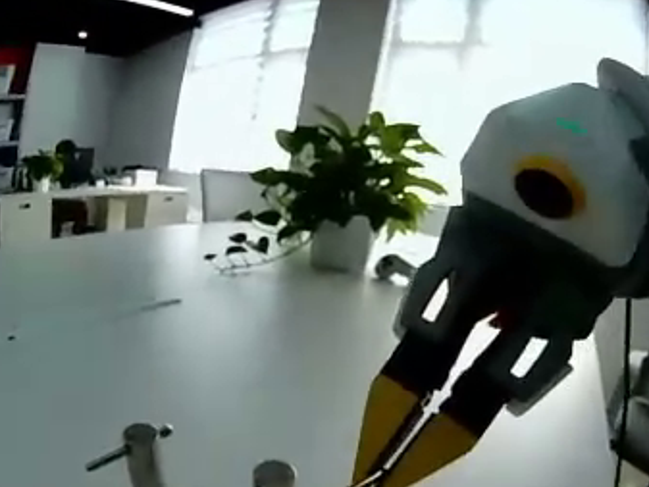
What distance is there between the spot at pixel (243,237) and the spot at pixel (501,58)? Use feet. Reply in plain English. Answer: Measured point to point, the spot at pixel (243,237) and the spot at pixel (501,58) are 7.9 ft apart.
Say the depth of the spot at pixel (243,237). Use feet. Reply in plain English. Answer: The spot at pixel (243,237) sits 2.6 ft from the camera.
The spot at pixel (326,93): more than 19 ft from the lens or not? Answer: nope
i need the depth for the spot at pixel (501,58)
Use feet. Reply in plain English. Answer: The estimated depth of the spot at pixel (501,58) from the camera is 7.8 ft.
